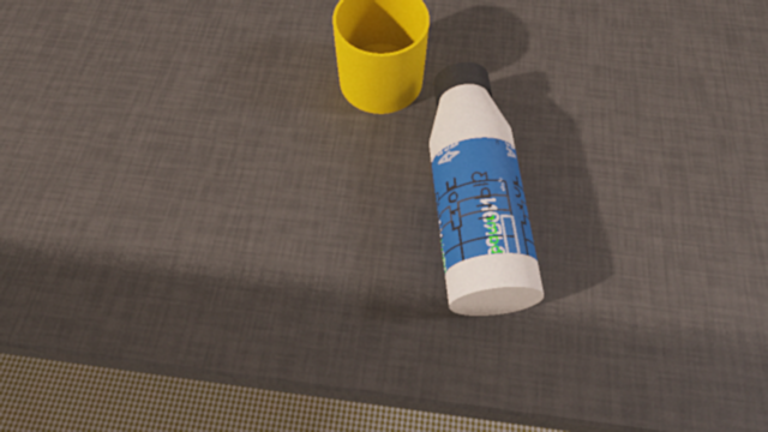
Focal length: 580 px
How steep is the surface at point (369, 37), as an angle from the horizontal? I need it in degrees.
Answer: roughly 89°
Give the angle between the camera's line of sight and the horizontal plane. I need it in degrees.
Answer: roughly 64°
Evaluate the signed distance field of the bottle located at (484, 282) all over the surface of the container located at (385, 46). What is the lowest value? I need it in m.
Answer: roughly 0.009 meters
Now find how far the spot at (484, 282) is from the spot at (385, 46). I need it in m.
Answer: roughly 0.170 meters
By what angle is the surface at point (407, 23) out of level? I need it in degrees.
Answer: roughly 90°
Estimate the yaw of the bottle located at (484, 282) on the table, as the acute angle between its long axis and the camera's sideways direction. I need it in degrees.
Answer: roughly 86°
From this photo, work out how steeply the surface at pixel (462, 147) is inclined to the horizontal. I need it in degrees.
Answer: roughly 24°
